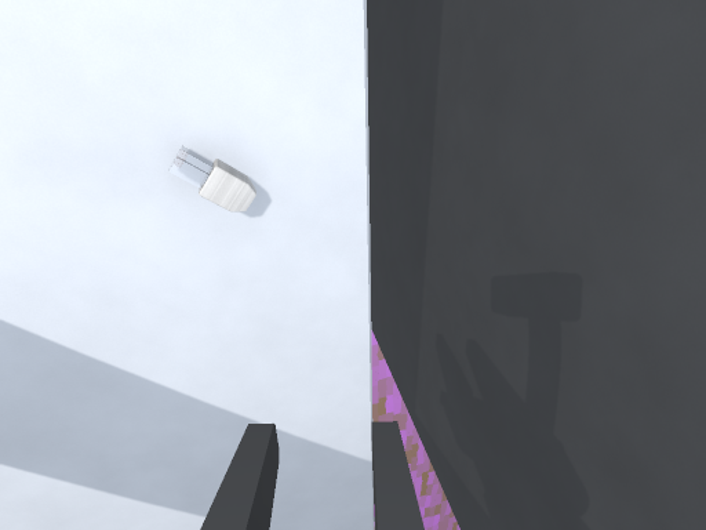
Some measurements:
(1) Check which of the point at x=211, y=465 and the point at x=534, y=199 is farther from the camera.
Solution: point at x=211, y=465
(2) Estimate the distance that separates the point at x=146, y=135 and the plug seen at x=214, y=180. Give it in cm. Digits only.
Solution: 3.4
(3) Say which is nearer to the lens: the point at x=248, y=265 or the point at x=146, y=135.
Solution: point at x=146, y=135
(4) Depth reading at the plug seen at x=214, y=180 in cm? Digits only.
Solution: 18.8
